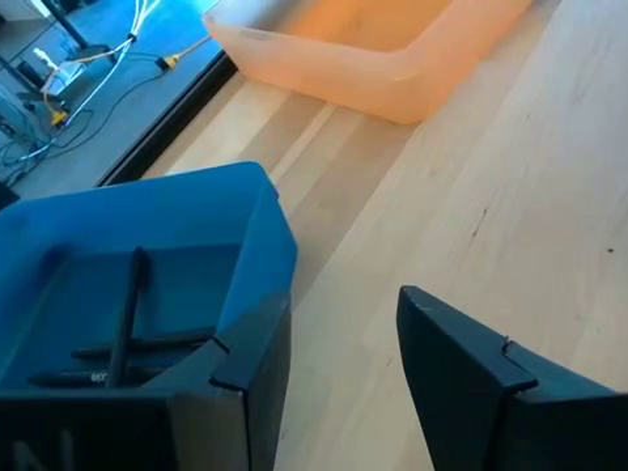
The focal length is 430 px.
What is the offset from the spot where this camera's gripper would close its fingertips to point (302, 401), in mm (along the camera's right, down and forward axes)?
(-14, 70, 120)

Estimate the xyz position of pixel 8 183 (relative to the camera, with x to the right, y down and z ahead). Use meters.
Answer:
(-1.996, -0.338, 2.704)

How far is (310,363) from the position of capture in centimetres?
24.0

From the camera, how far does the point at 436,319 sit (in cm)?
8.4

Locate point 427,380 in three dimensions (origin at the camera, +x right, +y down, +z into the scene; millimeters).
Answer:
(23, 29, 86)

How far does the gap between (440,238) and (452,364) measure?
0.620 ft

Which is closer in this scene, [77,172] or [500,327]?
[500,327]

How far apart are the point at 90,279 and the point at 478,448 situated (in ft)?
1.16

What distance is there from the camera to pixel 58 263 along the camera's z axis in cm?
36.5

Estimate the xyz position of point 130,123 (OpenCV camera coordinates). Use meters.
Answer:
(-1.103, -0.671, 2.514)

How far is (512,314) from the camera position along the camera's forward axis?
215mm

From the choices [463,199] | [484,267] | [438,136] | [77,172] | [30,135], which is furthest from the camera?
[30,135]

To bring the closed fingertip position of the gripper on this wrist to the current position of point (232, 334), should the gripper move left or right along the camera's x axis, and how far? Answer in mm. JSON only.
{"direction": "left", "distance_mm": 23}

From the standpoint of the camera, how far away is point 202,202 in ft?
0.95

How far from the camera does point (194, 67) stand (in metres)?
2.63

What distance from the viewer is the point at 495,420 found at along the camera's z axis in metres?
0.06

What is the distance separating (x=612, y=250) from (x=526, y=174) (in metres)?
0.07

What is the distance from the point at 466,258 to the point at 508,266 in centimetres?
2.2

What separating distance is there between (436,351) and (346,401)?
15.3 centimetres

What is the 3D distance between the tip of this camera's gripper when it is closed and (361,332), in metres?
0.14

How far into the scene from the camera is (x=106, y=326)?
310 millimetres

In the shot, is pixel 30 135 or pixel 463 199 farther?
pixel 30 135

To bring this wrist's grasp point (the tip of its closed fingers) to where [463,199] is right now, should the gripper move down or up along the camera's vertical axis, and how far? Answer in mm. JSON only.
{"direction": "up", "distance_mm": 43}

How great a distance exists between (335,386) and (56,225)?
266 mm

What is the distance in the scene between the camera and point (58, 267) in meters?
0.37

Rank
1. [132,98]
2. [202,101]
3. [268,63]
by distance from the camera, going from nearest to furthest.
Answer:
[268,63], [202,101], [132,98]

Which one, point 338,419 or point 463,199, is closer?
point 338,419
